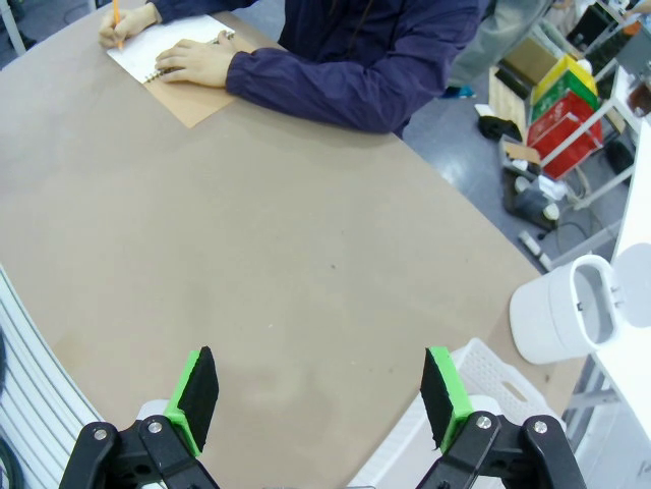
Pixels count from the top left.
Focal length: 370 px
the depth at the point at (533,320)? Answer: roughly 17.9 inches
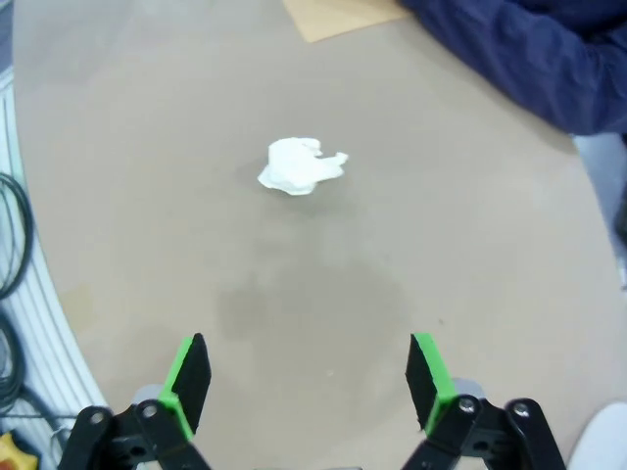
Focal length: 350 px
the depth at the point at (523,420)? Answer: roughly 3.1 inches
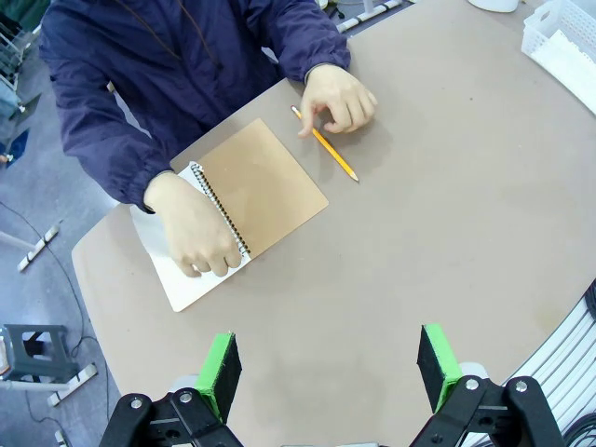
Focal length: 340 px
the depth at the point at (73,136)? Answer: roughly 17.1 inches
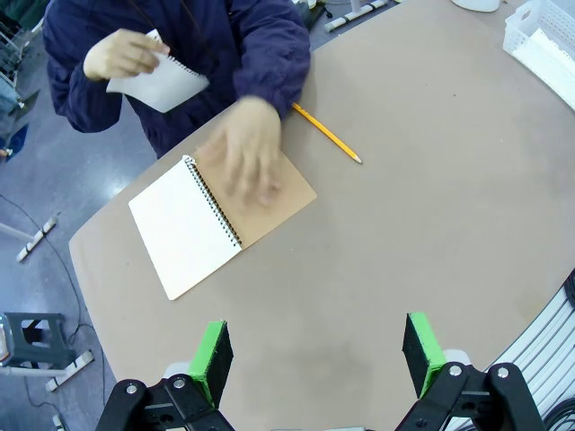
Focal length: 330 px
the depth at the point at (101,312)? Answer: roughly 19.9 inches
